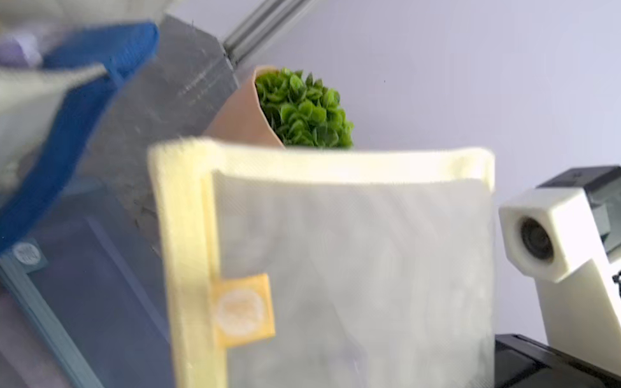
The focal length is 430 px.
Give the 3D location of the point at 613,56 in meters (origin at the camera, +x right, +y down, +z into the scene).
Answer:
(0.367, -0.155, 0.489)

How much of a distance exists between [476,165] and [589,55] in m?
0.478

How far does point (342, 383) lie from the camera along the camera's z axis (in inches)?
5.07

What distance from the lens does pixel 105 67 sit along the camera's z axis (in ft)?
0.554

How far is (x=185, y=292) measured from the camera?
0.380 ft

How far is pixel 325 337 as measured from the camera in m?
0.128

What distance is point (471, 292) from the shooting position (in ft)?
0.474

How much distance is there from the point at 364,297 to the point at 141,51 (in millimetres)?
127

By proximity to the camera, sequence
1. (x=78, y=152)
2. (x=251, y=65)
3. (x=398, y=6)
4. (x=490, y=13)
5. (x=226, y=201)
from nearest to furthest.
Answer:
(x=226, y=201) → (x=78, y=152) → (x=490, y=13) → (x=398, y=6) → (x=251, y=65)

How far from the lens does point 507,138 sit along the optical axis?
1.803 ft

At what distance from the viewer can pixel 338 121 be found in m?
0.509

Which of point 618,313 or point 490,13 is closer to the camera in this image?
point 618,313

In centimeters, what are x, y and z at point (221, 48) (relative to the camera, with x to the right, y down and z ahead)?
(-13.1, -20.7, 72.0)

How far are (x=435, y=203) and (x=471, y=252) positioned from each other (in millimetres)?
22

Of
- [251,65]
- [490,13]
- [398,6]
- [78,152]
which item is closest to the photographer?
[78,152]

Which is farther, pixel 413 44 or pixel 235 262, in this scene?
pixel 413 44

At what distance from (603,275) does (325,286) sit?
0.096 meters

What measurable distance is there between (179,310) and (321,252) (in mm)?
41

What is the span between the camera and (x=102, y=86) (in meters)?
0.185

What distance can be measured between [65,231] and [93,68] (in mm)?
249

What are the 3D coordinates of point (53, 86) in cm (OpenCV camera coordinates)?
(-8.0, -3.1, 15.4)

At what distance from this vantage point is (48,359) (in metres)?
0.316
